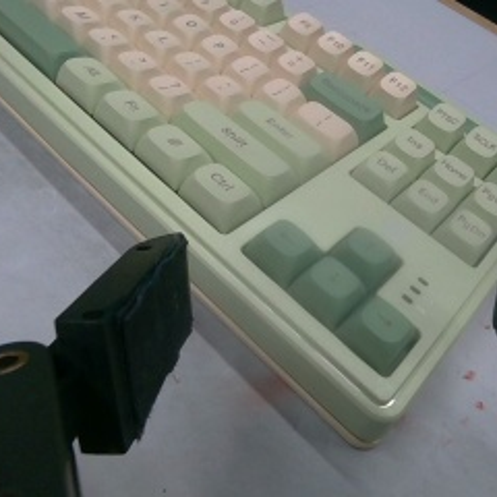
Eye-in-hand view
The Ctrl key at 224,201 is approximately 2.2cm in width.
